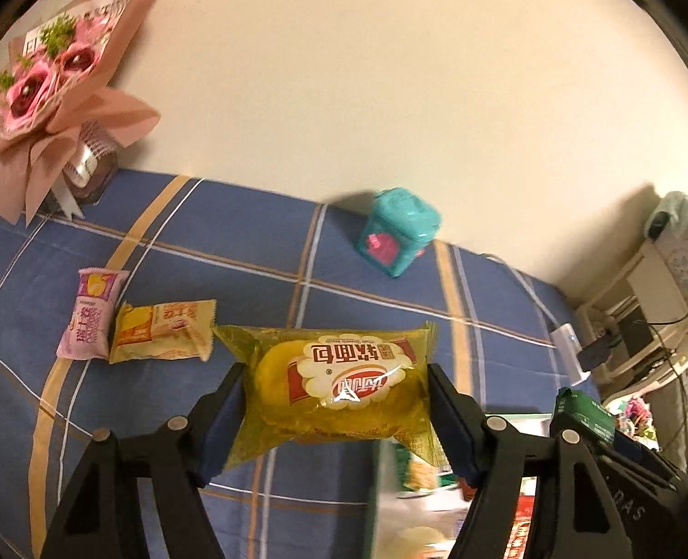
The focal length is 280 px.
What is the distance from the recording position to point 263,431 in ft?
0.301

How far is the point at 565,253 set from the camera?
46.1 cm

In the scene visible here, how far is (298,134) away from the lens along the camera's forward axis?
0.344 m

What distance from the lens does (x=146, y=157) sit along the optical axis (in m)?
0.347

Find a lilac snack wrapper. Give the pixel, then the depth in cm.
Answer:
[93,319], 17.9 cm

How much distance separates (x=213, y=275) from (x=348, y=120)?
0.257 meters

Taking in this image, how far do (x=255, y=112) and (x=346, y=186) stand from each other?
17.4cm

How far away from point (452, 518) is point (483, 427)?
0.230m

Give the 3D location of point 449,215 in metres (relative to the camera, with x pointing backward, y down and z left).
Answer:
(-0.430, -0.106, -0.172)

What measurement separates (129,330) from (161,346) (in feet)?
0.108

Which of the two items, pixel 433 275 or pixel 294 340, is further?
pixel 433 275

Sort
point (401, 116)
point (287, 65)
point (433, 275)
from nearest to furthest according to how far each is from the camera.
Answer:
point (287, 65) < point (401, 116) < point (433, 275)

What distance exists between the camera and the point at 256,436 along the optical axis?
0.302 ft

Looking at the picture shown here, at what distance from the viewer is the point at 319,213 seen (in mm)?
408

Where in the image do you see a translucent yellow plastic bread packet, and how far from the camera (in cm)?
[335,383], 9.0 cm

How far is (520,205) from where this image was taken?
1.310 ft

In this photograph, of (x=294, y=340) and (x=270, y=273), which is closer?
(x=294, y=340)

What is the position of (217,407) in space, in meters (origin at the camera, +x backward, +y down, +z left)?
(-0.075, 0.040, 0.040)

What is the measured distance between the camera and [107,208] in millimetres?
293
